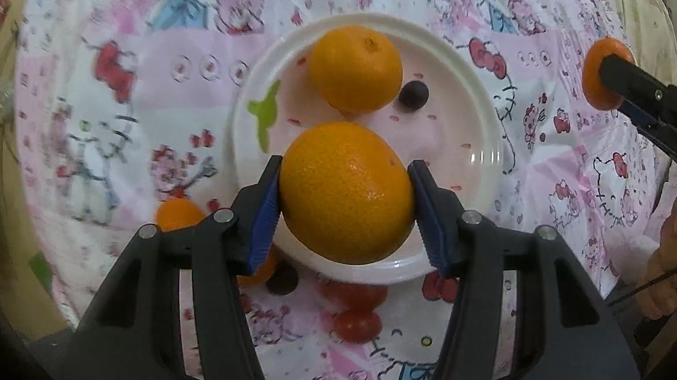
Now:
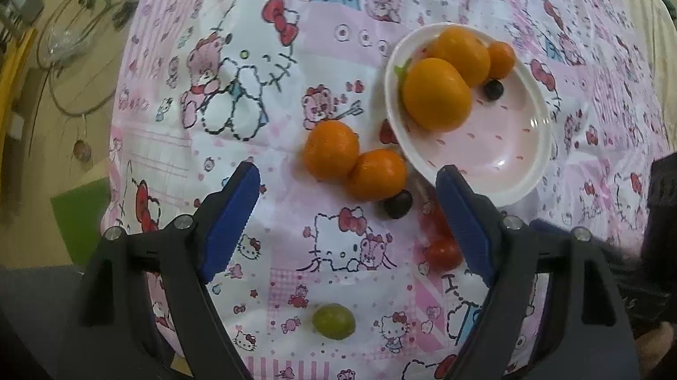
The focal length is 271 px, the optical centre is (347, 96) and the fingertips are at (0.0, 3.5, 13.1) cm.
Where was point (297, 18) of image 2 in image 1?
[134, 62]
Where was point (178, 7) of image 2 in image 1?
[46, 70]
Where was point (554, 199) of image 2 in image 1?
[513, 222]
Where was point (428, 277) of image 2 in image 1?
[344, 345]
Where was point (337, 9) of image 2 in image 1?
[177, 36]
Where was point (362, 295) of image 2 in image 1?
[269, 366]
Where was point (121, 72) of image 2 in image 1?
[20, 149]
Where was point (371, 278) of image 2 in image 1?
[273, 351]
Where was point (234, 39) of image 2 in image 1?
[73, 109]
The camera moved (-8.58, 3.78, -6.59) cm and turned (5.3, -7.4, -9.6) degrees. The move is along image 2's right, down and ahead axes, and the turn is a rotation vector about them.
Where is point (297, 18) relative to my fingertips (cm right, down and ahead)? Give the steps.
Match in image 1: (134, 62)
Lens distortion: too large to triangulate
Estimated depth ≈ 24.0 cm
Right of the camera ≈ -4.6 cm
Down from the camera ≈ -7.2 cm
Offset = (right, down, depth) − fingertips = (-4.6, -7.2, 24.0) − (0.0, 3.5, 13.1) = (-4.6, -10.7, 10.9) cm
Is that point where the fingertips would close? no
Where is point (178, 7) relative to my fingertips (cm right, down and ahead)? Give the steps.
Match in image 1: (46, 70)
Lens distortion: too large to triangulate
Estimated depth ≈ 24.3 cm
Right of the camera ≈ -18.5 cm
Down from the camera ≈ -9.7 cm
Offset = (right, down, depth) − fingertips = (-18.5, -9.7, 24.3) − (0.0, 3.5, 13.1) = (-18.5, -13.2, 11.2) cm
Is that point where the fingertips would close? no
